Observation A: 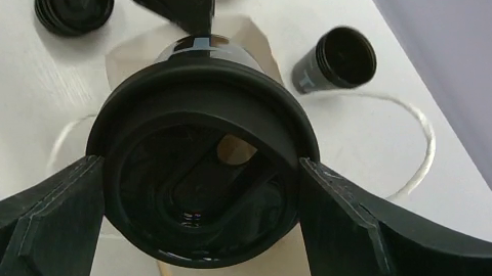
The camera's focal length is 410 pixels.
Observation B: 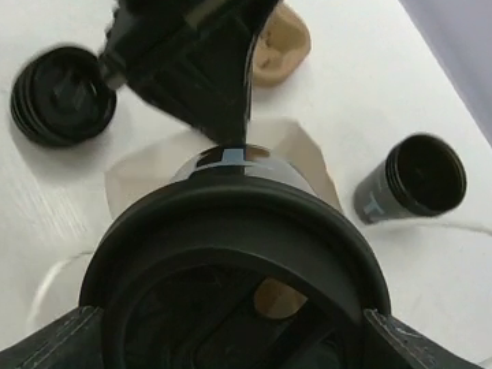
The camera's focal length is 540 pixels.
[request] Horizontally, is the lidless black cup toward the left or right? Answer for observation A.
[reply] right
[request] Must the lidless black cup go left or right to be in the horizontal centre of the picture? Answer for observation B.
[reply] left
